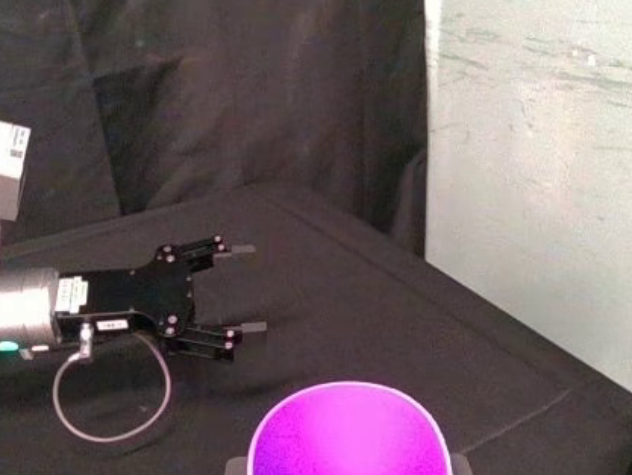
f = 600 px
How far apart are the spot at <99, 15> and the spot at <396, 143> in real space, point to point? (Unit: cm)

around 51 centimetres

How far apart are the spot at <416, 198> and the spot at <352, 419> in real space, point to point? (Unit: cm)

around 97 centimetres

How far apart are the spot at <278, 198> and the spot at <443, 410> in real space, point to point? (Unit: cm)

around 48 centimetres

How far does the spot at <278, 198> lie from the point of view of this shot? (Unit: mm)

around 888 millimetres

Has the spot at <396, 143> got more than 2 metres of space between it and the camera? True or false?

false

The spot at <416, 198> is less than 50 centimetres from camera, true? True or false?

false

